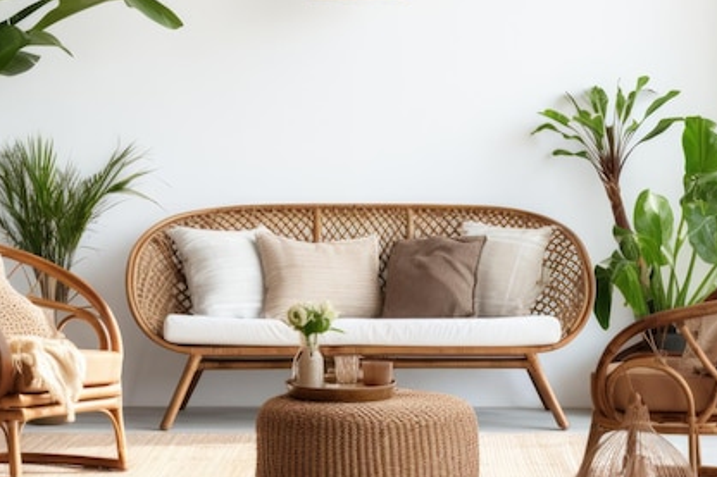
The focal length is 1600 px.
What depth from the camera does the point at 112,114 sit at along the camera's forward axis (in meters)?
7.32

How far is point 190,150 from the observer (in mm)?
7346

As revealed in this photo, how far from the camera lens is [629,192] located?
24.2ft

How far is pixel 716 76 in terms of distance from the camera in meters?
7.34

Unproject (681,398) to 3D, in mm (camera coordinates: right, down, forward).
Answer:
(972, 482, 4822)

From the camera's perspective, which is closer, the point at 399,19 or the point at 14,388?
the point at 14,388

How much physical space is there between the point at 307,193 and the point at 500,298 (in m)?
1.09

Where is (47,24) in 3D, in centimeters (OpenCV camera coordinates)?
(-129, -89, 659)

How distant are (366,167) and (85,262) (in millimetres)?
1364

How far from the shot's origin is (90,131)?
24.0ft

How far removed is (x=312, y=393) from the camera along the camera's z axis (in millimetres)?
4831

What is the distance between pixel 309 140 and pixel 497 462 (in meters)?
2.15

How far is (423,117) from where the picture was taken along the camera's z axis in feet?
24.2

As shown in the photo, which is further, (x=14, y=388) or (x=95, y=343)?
(x=95, y=343)

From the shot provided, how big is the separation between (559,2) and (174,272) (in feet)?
7.07

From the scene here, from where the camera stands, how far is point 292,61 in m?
7.35

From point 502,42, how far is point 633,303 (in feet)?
4.75

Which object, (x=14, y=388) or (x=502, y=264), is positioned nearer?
(x=14, y=388)

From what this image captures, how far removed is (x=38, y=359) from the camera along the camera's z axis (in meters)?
5.10

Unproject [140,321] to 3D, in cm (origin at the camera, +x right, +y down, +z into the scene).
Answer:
(-92, 35, 676)

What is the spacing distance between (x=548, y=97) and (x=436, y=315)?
1.28 m
